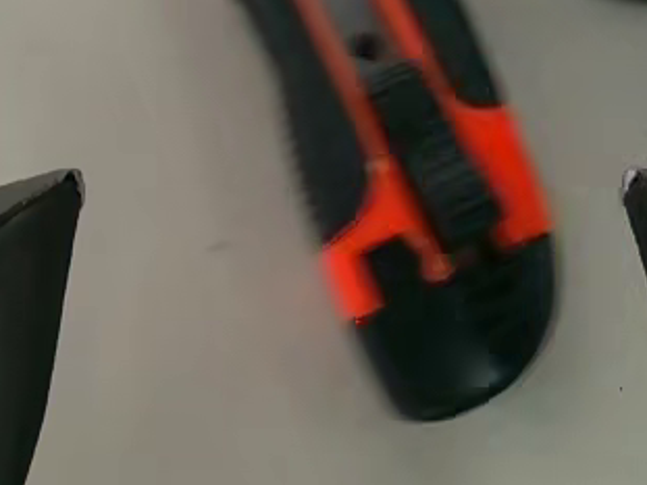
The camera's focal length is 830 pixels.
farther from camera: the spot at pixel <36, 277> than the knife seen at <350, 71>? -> no
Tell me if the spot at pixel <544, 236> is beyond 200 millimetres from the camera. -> no
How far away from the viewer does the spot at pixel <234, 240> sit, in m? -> Close to 0.145 metres.
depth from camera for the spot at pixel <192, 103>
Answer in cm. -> 14.8 centimetres, roughly.
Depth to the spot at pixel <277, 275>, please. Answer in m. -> 0.145 metres from the camera.
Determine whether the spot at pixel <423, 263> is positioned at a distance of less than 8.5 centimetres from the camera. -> no
